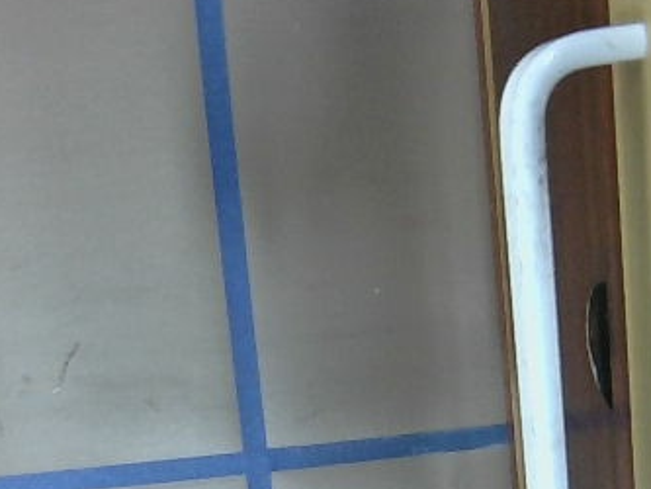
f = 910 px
depth of the spot at pixel [28, 427] - 36.0 cm
the spot at pixel [405, 488] depth (from camera) - 37.8 cm
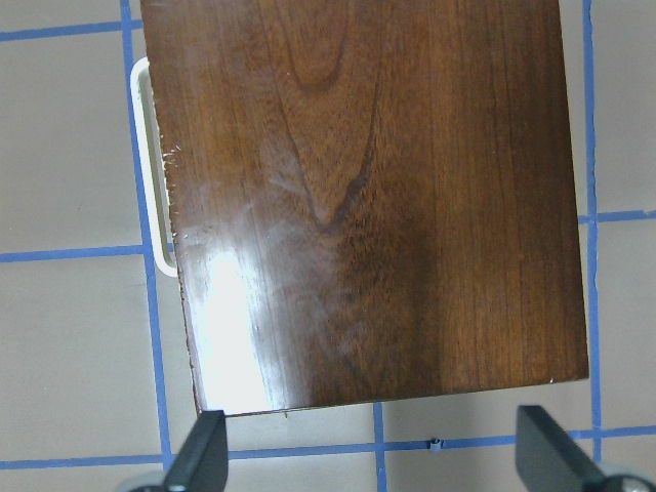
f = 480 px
depth of the spot at pixel [396, 444] - 53.1 cm
the spot at pixel [361, 117] depth (from camera) - 29.9 cm
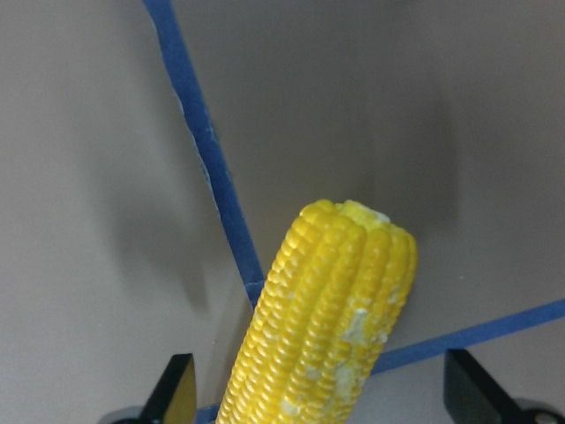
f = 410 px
depth of the spot at pixel [283, 164] - 16.6 cm
the spot at pixel [376, 235] depth (from camera) - 13.8 cm
